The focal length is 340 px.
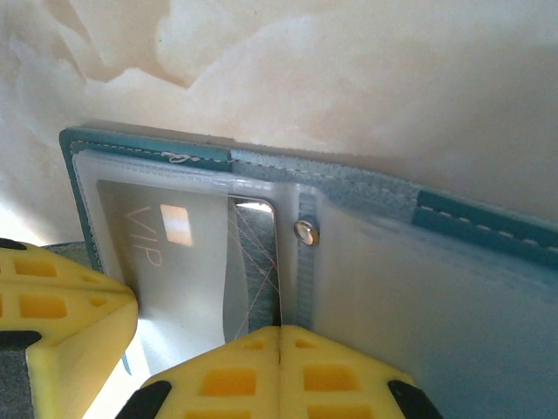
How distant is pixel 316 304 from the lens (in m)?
0.082

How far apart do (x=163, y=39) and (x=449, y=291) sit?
81 millimetres

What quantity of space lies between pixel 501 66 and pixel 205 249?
73mm

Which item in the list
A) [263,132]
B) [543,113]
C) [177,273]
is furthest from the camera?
[177,273]

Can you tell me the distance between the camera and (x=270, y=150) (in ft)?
0.249

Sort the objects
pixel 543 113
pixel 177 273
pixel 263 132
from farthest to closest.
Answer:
pixel 177 273
pixel 263 132
pixel 543 113

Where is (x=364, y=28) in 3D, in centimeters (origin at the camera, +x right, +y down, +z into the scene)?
(1.5, -3.2, 5.8)

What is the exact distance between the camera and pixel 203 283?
0.095 metres

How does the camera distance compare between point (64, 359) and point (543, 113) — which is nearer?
point (543, 113)

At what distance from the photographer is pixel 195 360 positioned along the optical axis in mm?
71

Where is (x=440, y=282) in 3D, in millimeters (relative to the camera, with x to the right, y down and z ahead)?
(32, 14, 67)

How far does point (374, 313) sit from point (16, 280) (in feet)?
0.293

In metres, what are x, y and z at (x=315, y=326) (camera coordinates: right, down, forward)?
(0.009, 0.028, 0.085)

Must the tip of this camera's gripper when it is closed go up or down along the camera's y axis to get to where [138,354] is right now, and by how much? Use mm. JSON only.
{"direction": "down", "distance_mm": 18}

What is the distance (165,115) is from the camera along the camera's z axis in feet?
0.277

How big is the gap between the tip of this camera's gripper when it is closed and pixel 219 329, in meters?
0.019

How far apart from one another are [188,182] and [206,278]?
1.09 inches

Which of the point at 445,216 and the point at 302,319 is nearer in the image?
the point at 445,216

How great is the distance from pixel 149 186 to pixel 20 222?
0.089 metres

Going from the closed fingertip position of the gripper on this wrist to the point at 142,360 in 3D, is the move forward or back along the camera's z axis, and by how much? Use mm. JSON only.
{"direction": "forward", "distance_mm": 34}

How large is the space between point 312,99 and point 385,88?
1.4 cm

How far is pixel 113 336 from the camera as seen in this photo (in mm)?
96

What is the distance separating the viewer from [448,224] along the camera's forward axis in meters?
0.063

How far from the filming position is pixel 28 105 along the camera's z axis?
106mm

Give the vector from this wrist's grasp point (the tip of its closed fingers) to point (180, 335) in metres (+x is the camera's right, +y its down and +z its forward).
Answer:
(-0.032, 0.003, 0.015)

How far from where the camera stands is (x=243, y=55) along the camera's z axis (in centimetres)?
7.0
